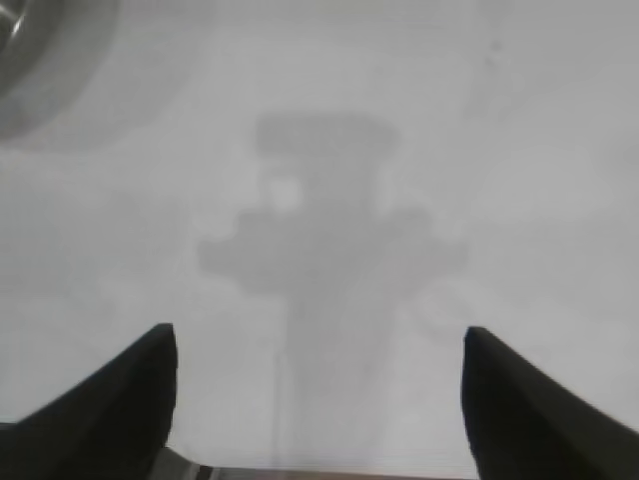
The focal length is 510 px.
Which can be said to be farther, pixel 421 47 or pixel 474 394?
pixel 421 47

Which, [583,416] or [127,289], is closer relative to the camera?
[583,416]

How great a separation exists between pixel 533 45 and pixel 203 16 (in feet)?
0.71

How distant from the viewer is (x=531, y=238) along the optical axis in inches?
13.60

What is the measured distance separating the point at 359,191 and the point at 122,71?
176 millimetres

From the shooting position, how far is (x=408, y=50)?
0.34 metres

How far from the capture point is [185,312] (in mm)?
349

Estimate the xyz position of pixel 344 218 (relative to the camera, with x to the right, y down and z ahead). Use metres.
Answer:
(0.015, -0.007, 0.346)

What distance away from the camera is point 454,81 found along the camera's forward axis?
341mm

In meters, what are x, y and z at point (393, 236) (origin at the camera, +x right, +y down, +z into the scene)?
(0.048, 0.005, 0.346)

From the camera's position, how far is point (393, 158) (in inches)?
13.53

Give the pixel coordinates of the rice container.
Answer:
(20, 41)

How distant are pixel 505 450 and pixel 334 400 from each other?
0.862 ft

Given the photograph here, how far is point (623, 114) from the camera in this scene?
341mm

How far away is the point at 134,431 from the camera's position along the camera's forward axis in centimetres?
9.5

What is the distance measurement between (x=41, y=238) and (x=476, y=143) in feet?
0.98

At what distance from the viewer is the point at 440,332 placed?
34.8 centimetres

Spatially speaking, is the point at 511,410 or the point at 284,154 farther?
the point at 284,154
